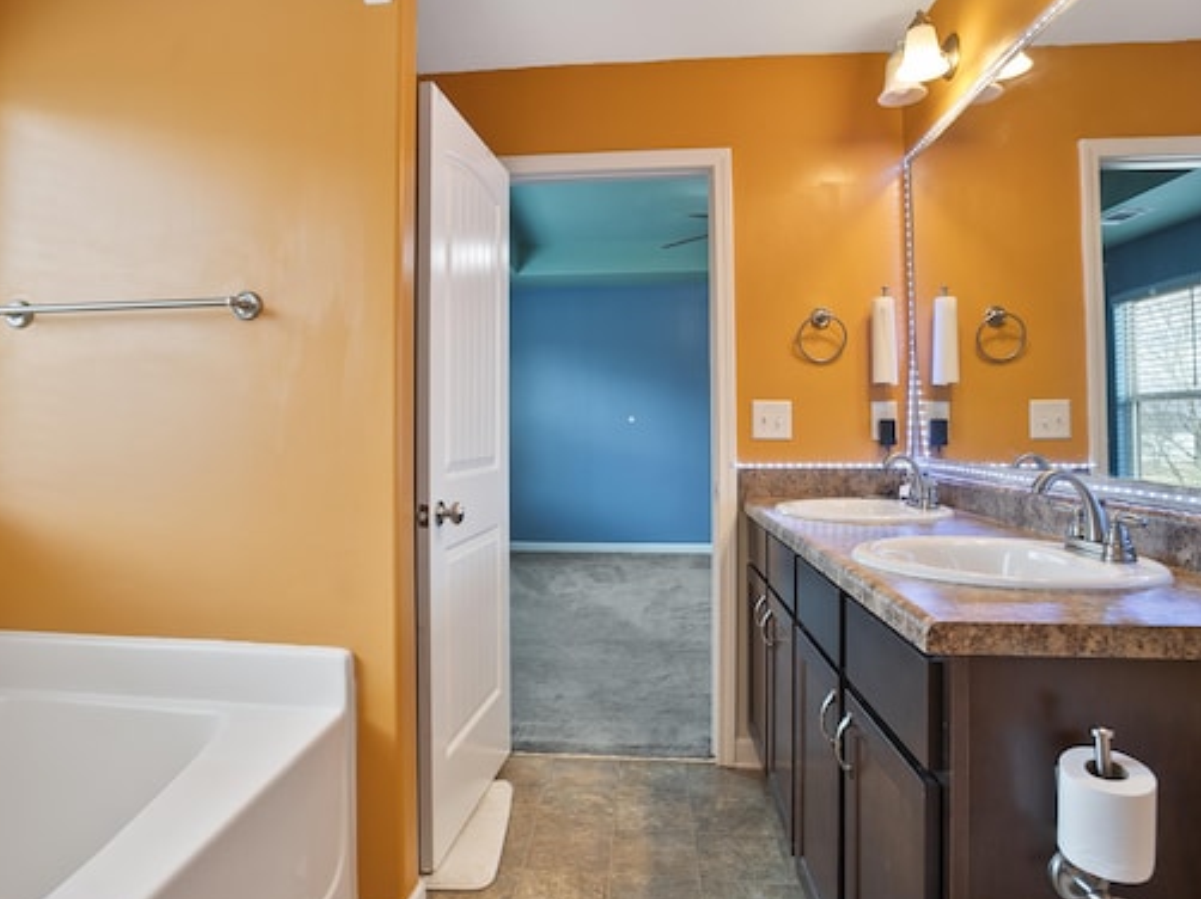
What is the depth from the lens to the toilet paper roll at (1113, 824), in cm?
67.9
